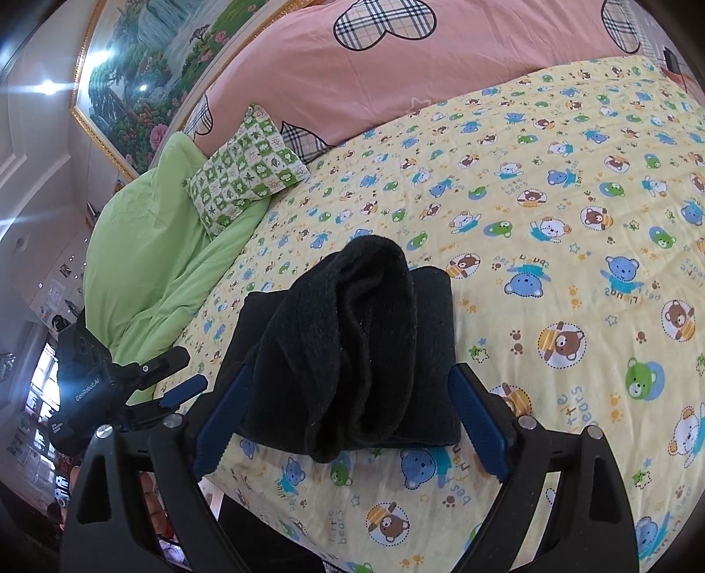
Taking depth into account, the spot at <211, 264> and the bear-print quilt seen at <573, 212> are 68.5 cm apart.
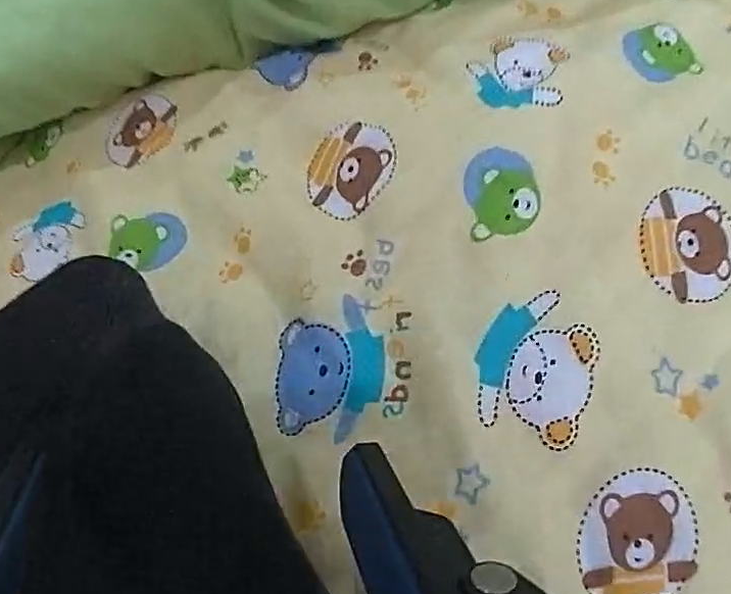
Taking depth into account, the spot at <349, 207> and the spot at <719, 137> are 11.1 cm apart.
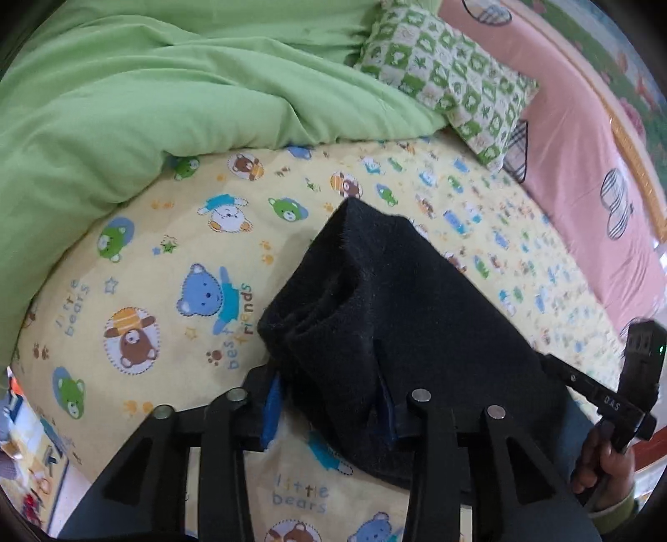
Taking depth into account, the yellow bear-print bed sheet seen at <175, 267> and the green-and-white checked pillow seen at <450, 79> are 47.0 cm apart.
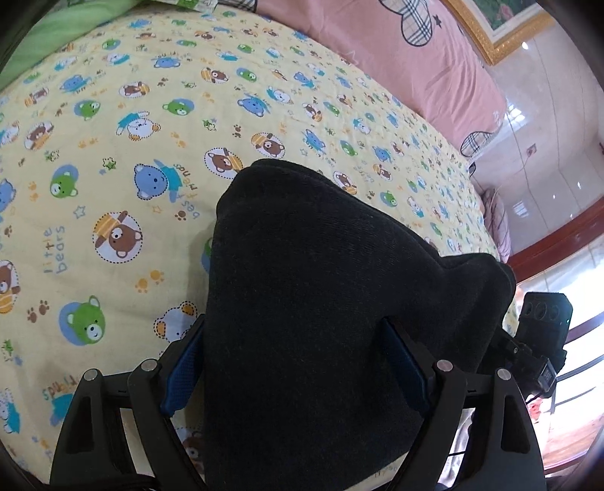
Taking depth into account, the spot at <271, 103> and the yellow quilt seen at <113, 159> are 18.1 cm apart.
